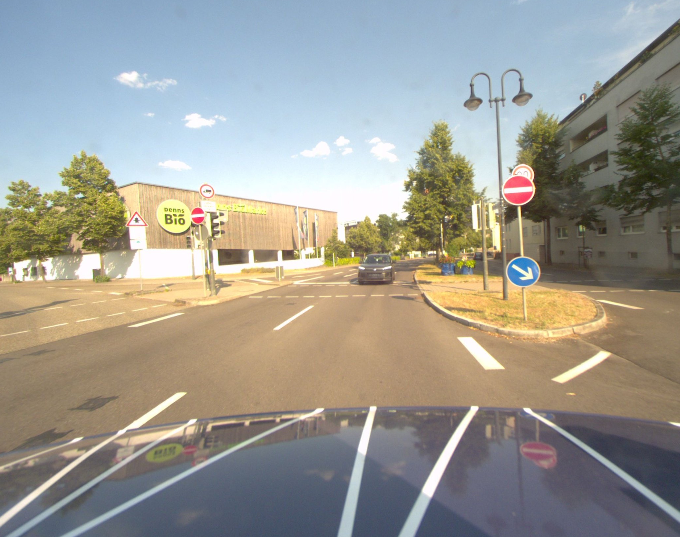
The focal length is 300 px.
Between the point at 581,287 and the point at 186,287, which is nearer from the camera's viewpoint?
the point at 581,287

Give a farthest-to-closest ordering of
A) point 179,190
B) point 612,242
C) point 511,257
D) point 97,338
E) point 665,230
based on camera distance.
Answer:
1. point 511,257
2. point 179,190
3. point 612,242
4. point 665,230
5. point 97,338

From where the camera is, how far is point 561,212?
25123 mm

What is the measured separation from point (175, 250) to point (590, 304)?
30773 millimetres

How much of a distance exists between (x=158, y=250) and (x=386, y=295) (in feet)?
78.8

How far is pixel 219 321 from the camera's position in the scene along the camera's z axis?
863 cm

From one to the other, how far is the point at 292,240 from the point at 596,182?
3374 cm

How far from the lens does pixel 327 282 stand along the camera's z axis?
1841 cm

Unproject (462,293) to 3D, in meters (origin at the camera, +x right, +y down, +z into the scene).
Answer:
(4.90, 1.00, 11.37)

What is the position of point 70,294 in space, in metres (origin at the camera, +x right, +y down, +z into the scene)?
(-14.41, 1.37, 18.25)

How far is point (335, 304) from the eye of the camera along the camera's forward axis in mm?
10408

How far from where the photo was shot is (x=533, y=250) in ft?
122

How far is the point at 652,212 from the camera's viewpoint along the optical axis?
15.5m

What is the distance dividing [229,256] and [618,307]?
3912 centimetres

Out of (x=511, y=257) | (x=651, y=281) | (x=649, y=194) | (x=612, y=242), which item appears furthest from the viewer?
(x=511, y=257)

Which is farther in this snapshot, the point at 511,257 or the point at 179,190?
the point at 511,257

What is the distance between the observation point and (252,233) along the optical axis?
36173 millimetres

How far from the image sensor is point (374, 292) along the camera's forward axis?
13218 millimetres

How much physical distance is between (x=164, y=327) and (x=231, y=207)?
91.2 feet

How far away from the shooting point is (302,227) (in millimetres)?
43270

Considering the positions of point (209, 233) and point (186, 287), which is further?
point (186, 287)

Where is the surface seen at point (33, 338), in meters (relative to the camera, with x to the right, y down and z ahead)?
(-6.78, 1.56, 7.65)

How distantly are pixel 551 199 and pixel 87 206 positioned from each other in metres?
36.6
